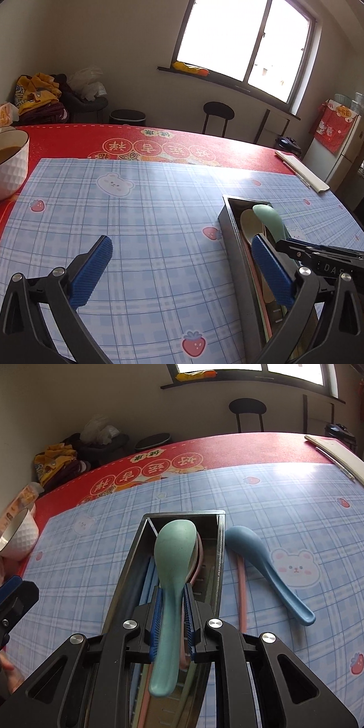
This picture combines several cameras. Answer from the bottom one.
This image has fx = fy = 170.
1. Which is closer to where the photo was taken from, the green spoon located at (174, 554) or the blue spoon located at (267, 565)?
the green spoon
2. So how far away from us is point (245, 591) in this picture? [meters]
approximately 0.16 m
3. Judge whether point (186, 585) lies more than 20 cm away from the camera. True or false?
false
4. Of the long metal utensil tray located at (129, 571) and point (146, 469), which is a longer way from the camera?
point (146, 469)
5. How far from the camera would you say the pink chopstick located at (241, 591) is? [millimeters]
approximately 164 mm
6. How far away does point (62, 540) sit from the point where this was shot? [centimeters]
approximately 29 cm
